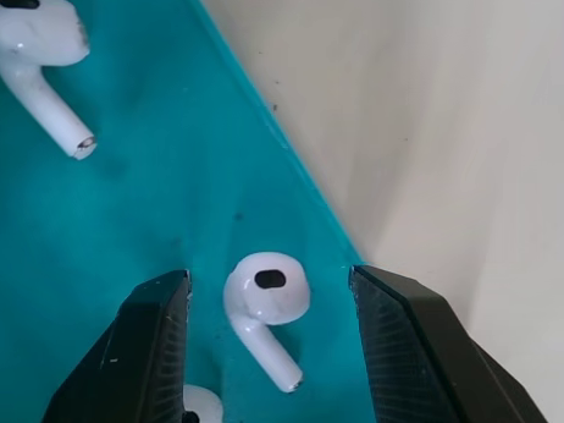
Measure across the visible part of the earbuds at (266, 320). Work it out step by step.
Physical size ≈ 2.9 cm
Edges: (266, 252), (266, 373)
Size in the image = 373 − 252 = 121 px
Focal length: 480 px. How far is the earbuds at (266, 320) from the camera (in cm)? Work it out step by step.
Depth = focal length × physical size ÷ size in the image = 480 × 2.9 ÷ 121 = 11.5 cm
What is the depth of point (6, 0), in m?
0.09
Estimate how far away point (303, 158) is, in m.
0.12
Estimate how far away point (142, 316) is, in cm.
7.4
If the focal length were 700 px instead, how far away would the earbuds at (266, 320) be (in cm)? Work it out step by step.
Depth = focal length × physical size ÷ size in the image = 700 × 2.9 ÷ 121 = 16.8 cm
